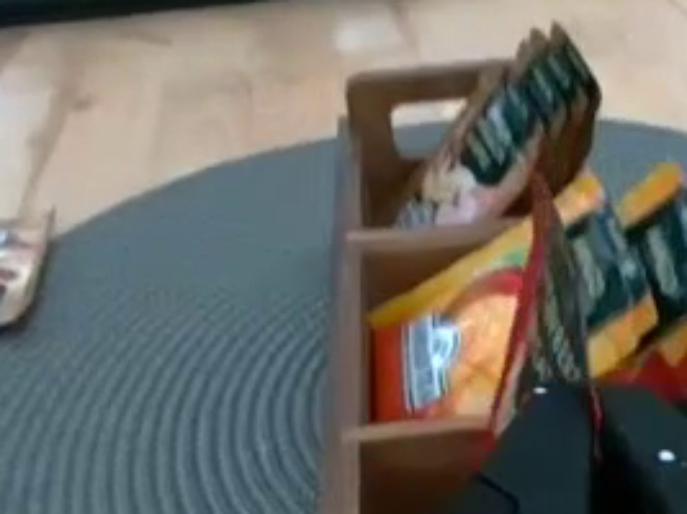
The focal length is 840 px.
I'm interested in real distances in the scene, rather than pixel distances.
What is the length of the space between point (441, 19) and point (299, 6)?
104mm

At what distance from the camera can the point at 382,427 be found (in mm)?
169

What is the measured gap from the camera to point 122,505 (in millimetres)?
234

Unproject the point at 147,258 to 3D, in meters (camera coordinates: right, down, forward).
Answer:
(-0.071, 0.000, 0.339)

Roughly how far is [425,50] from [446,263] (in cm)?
28.8

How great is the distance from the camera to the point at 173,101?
46.8cm

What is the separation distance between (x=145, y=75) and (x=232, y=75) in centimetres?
5.1

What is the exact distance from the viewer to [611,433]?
0.085 metres

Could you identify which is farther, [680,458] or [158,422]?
[158,422]

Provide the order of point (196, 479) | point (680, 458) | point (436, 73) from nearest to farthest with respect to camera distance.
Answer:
point (680, 458) → point (196, 479) → point (436, 73)

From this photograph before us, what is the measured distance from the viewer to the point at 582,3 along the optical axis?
1.706 ft

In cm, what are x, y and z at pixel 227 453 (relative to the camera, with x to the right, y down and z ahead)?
(-3.0, 5.4, 24.2)

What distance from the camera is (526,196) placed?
0.769ft

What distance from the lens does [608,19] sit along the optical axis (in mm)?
493

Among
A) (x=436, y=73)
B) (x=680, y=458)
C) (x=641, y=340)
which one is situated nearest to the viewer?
(x=680, y=458)

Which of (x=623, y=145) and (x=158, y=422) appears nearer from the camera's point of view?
(x=158, y=422)

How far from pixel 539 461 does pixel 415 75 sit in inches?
8.55

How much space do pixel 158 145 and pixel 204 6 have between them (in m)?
0.205

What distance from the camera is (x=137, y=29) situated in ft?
1.873

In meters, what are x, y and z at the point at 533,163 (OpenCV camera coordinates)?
(0.054, -0.027, 0.234)

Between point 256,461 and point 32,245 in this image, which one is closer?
point 256,461

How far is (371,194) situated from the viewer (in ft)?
0.946

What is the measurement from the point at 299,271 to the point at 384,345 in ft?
0.367
